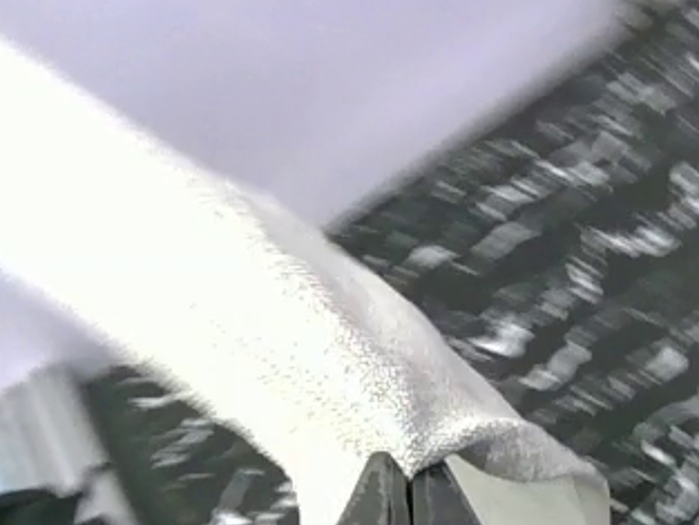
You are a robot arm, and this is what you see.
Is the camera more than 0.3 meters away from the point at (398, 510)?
No.
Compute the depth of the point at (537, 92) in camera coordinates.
Estimated at 0.899 meters.
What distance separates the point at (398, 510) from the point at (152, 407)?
My estimate is 0.700 meters.
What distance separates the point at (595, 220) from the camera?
Close to 0.754 meters.
